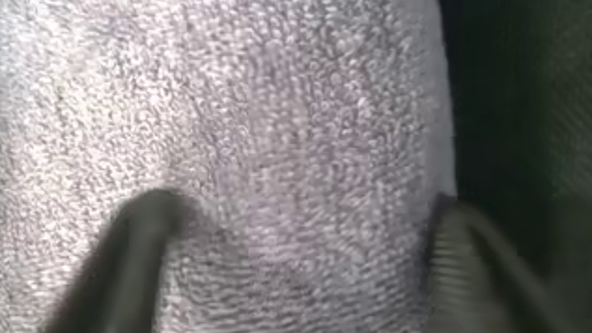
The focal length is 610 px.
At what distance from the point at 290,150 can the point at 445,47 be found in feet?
0.13

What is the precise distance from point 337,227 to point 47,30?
8.7 centimetres

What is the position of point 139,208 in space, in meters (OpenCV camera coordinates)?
(-0.035, 0.009, 0.134)

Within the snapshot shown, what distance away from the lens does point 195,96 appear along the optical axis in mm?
140

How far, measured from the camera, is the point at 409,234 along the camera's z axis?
0.443 feet

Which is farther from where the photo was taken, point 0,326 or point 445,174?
point 0,326

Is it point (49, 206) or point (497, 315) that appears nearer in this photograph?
point (497, 315)

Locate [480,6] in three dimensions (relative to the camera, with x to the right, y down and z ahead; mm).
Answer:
(37, -32, 132)

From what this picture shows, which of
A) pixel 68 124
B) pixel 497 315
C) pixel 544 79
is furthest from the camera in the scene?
pixel 68 124

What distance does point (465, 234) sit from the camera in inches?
5.05

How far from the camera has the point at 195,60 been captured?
13.9cm

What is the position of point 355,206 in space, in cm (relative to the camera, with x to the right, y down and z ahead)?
(1.3, 0.9, 13.4)

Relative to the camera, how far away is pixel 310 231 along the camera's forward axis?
135 mm

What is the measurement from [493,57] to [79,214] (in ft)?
0.35

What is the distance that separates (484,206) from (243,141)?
0.06m

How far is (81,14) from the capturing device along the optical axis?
146mm

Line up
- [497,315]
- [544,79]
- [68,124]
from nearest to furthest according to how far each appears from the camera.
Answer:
[497,315] → [544,79] → [68,124]

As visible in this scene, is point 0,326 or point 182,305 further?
point 0,326

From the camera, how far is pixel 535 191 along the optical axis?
0.14 metres

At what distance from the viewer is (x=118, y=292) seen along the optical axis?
0.361 feet

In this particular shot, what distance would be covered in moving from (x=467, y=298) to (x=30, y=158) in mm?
116

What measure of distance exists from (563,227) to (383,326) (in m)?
0.04

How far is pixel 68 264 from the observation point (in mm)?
160
